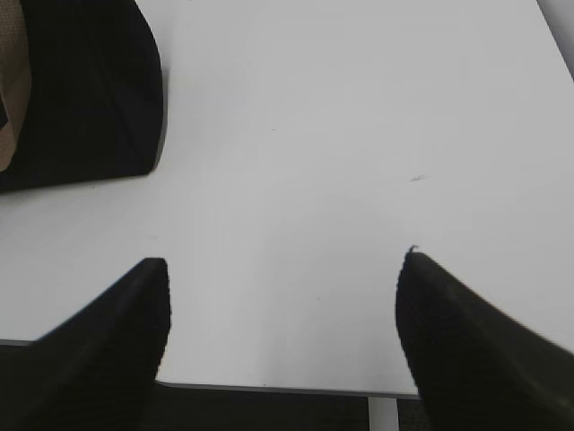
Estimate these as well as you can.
What's the depth of the spot at pixel <87, 173> in this frame (mm)?
=> 384mm
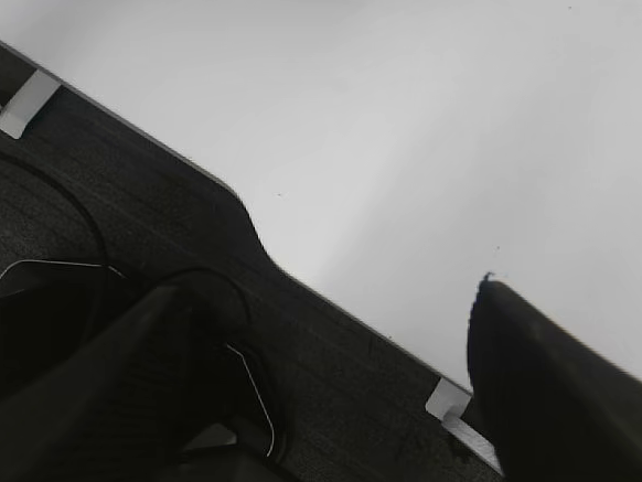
What's the depth of the spot at pixel <145, 199> in this frame (mm)?
=> 1023mm
